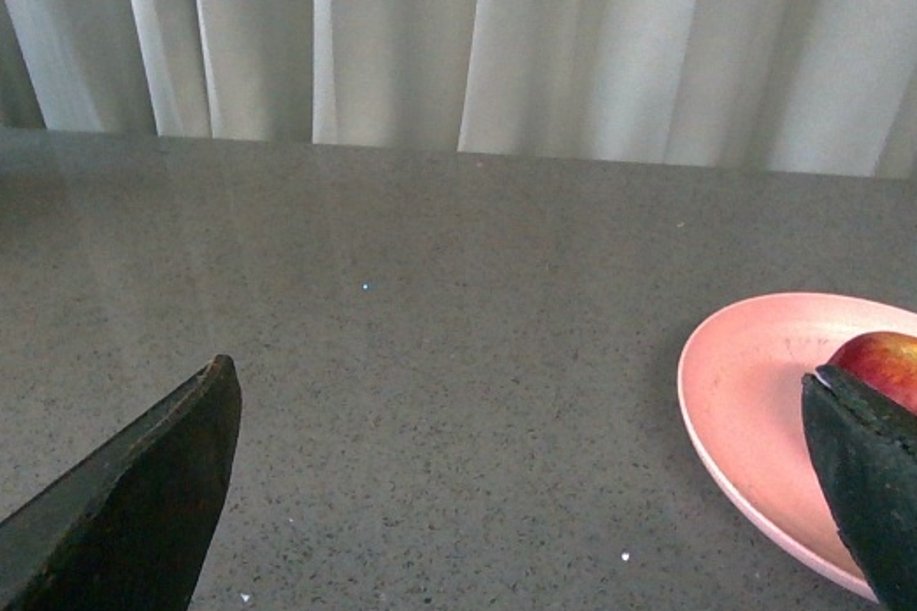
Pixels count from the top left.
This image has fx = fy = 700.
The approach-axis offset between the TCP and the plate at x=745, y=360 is 10.8 inches.
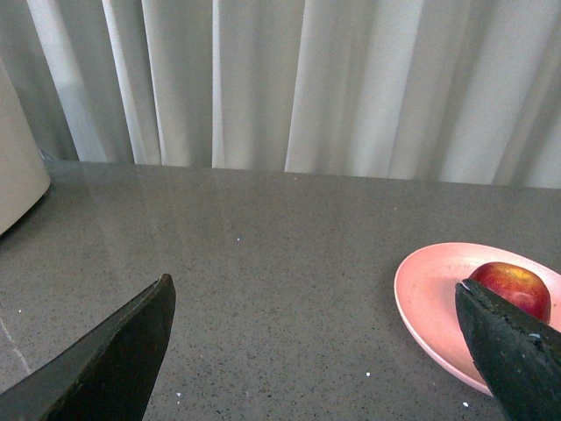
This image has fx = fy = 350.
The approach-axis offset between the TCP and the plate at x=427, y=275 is 10.9 inches.
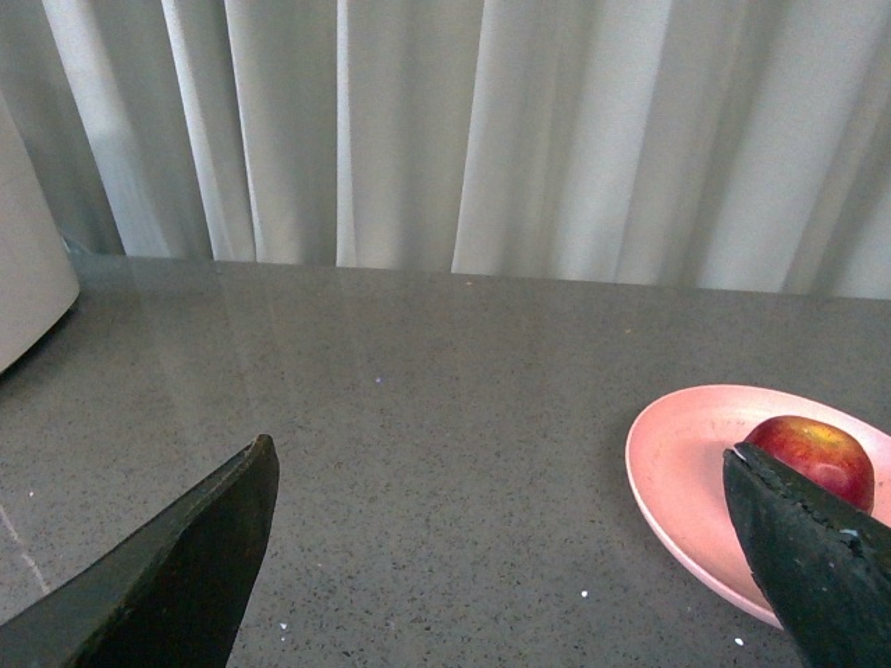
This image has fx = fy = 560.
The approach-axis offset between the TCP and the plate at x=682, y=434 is 11.0 inches.
